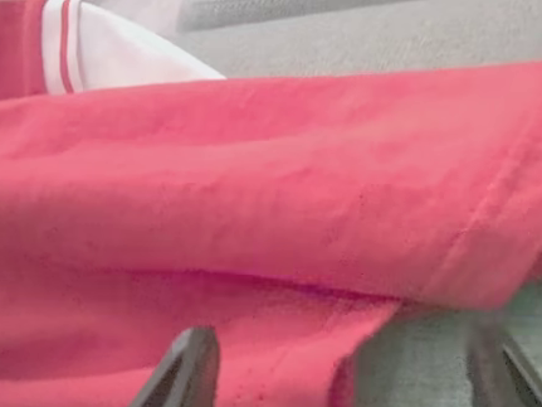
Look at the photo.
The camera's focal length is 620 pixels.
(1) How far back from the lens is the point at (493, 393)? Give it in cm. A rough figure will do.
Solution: 8 cm
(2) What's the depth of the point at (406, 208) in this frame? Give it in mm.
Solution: 139 mm
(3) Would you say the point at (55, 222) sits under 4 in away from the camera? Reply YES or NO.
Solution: NO
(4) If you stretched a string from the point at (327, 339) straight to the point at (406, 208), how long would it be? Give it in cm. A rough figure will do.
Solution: 3 cm
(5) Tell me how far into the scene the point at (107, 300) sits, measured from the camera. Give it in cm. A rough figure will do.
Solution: 16 cm
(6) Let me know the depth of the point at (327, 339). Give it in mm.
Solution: 133 mm
